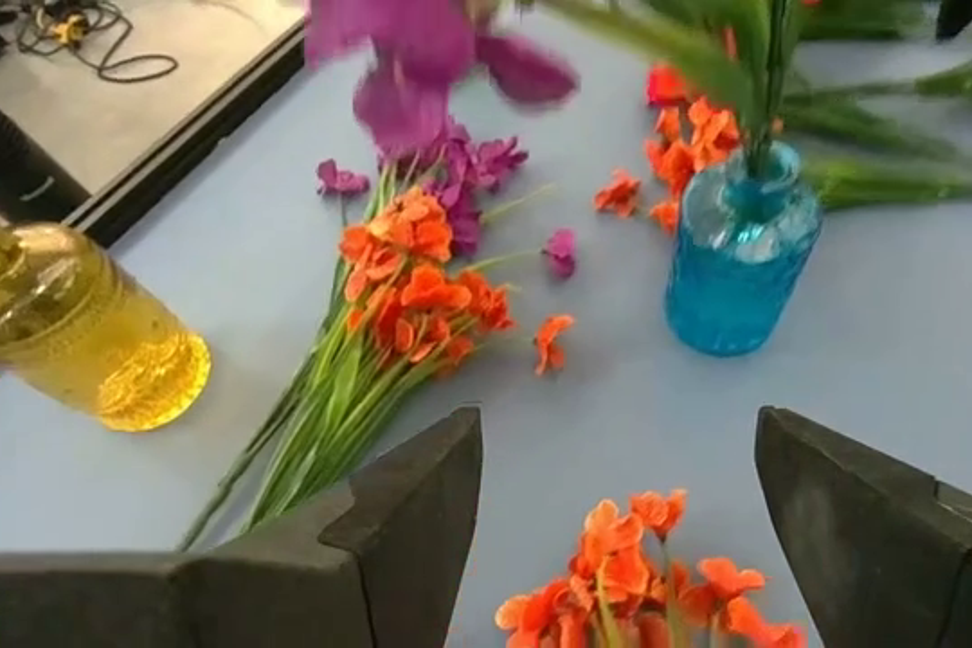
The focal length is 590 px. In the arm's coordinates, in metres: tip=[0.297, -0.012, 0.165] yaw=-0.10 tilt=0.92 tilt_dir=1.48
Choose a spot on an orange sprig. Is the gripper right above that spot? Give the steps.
Orange sprig: pixel (616, 576)
Going straight down, the gripper lands at: (600, 577)
Gap right in the image ~ 0.007 m
Gap up in the image ~ 0.001 m
Image right, in the arm's axes = (cos(yaw), sin(yaw)) = (cos(-0.10), sin(-0.10)) = (0.995, -0.100)
Image up, in the arm's axes = (-sin(yaw), cos(yaw)) = (0.100, 0.995)
Move = gap right * image right + gap up * image up = 0.007 * (0.995, -0.100) + 0.001 * (0.100, 0.995) = (0.007, 0.000) m
New position = tip + move = (0.297, -0.012) + (0.007, 0.000) = (0.304, -0.012) m
Length of the move = sqrt(0.007**2 + 0.000**2) = 0.007 m
Lined up (within 0.02 m)? 0.007 < 0.02, so yes
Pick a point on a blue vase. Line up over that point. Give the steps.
Blue vase: pixel (740, 252)
Going straight down, the gripper lands at: (600, 577)
Gap right in the image ~ 0.062 m
Gap up in the image ~ 0.121 m
Image right, in the arm's axes = (cos(yaw), sin(yaw)) = (cos(-0.10), sin(-0.10)) = (0.995, -0.100)
Image up, in the arm's axes = (-sin(yaw), cos(yaw)) = (0.100, 0.995)
Move = gap right * image right + gap up * image up = 0.062 * (0.995, -0.100) + 0.121 * (0.100, 0.995) = (0.074, 0.114) m
New position = tip + move = (0.297, -0.012) + (0.074, 0.114) = (0.371, 0.102) m
Length of the move = sqrt(0.074**2 + 0.114**2) = 0.136 m
Lined up before moving (within 0.02 m)? 0.136 >= 0.02, so no
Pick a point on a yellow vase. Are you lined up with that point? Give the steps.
Yellow vase: pixel (78, 333)
Going straight down, the gripper lands at: (600, 577)
Gap right in the image ~ -0.229 m
Gap up in the image ~ 0.094 m
Image right, in the arm's axes = (cos(yaw), sin(yaw)) = (cos(-0.10), sin(-0.10)) = (0.995, -0.100)
Image up, in the arm's axes = (-sin(yaw), cos(yaw)) = (0.100, 0.995)
Move = gap right * image right + gap up * image up = -0.229 * (0.995, -0.100) + 0.094 * (0.100, 0.995) = (-0.218, 0.116) m
New position = tip + move = (0.297, -0.012) + (-0.218, 0.116) = (0.079, 0.104) m
Length of the move = sqrt((-0.218)**2 + 0.116**2) = 0.247 m
Lined up (within 0.02 m)? 0.247 >= 0.02, so no
